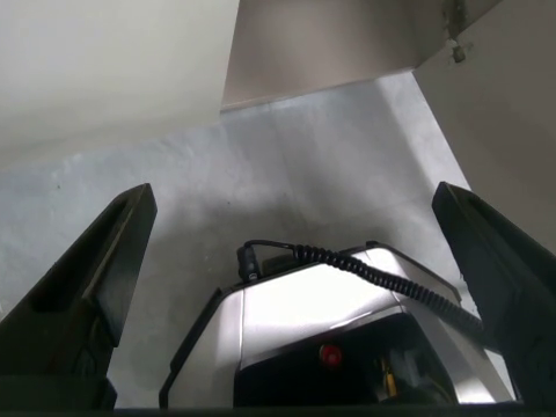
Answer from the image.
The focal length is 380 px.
**Question:** How far would I have to move to get from the point at [209, 260] to the point at [33, 153] in a straight line?
(A) 0.335m
(B) 0.710m
**Answer:** A

**Question:** Which of the point at [34, 226] and the point at [210, 74] is at the greater distance from the camera?
(A) the point at [34, 226]
(B) the point at [210, 74]
**Answer:** A

**Question:** Work out how far the point at [218, 371] is from the camera's viewpoint.
(A) 0.463m
(B) 0.722m
**Answer:** A

**Question:** What is the distance between the camera and the point at [33, 153]?
(A) 0.548m
(B) 0.363m
**Answer:** A

**Question:** Check whether the distance from the camera to the point at [165, 219] exceeds 1m.
(A) No
(B) Yes
**Answer:** A

**Question:** the depth at the point at [79, 29]?
(A) 0.278m
(B) 0.468m
(C) 0.165m
(D) 0.787m
**Answer:** A

